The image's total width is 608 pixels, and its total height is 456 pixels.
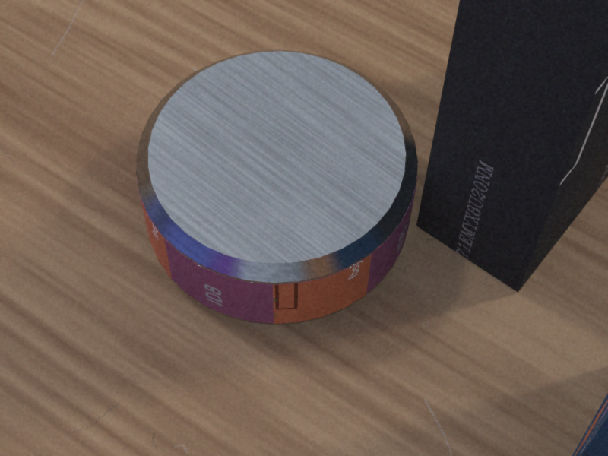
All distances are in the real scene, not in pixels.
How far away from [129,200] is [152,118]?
3.6cm

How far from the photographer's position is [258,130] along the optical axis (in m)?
0.328

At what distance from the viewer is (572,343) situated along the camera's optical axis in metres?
0.331

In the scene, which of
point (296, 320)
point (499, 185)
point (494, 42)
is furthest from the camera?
point (296, 320)

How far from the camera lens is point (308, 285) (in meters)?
0.310

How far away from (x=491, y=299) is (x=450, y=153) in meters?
0.055

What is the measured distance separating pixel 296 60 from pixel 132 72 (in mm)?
71

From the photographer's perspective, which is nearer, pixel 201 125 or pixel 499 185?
pixel 499 185

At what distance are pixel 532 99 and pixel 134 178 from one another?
146mm

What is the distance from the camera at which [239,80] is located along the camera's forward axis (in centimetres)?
33.8

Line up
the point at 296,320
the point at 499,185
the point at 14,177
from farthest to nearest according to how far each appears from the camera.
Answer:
the point at 14,177, the point at 296,320, the point at 499,185

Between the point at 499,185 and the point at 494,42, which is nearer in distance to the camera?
the point at 494,42

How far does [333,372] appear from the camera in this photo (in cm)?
32.6

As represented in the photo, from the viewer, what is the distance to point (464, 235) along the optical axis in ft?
1.102

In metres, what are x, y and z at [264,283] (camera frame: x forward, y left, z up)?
(0.307, 0.011, -0.016)

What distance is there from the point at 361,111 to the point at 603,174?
0.082 m

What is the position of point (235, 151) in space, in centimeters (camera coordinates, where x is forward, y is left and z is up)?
(32.4, 2.0, 2.3)

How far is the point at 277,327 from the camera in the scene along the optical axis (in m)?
0.333

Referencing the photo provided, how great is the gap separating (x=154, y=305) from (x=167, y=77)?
90 millimetres

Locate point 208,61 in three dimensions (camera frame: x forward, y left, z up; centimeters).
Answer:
(38.7, 3.4, 5.9)

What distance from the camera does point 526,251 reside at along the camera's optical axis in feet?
1.050

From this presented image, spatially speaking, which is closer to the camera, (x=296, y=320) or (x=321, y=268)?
(x=321, y=268)

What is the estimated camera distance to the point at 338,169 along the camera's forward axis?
321mm
